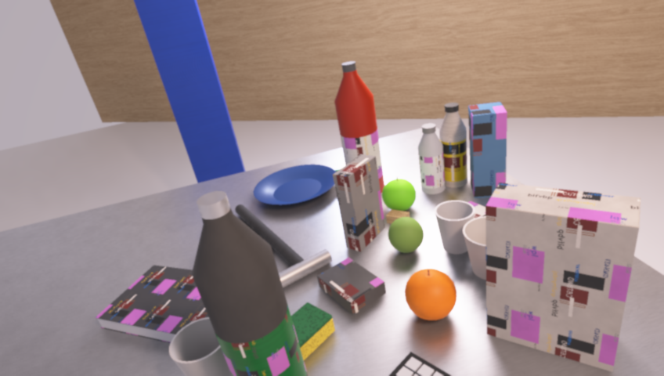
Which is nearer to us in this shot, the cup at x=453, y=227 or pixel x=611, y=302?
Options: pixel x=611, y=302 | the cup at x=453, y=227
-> pixel x=611, y=302
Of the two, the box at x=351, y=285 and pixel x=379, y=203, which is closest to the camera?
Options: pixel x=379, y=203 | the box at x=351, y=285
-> the box at x=351, y=285
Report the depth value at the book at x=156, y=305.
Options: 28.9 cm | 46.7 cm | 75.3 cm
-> 75.3 cm
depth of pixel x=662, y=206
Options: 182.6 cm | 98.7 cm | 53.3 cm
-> 182.6 cm
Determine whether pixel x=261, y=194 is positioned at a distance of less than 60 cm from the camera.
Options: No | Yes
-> No
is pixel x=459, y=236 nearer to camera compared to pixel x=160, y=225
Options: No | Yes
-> Yes
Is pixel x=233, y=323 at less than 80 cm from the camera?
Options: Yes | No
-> Yes
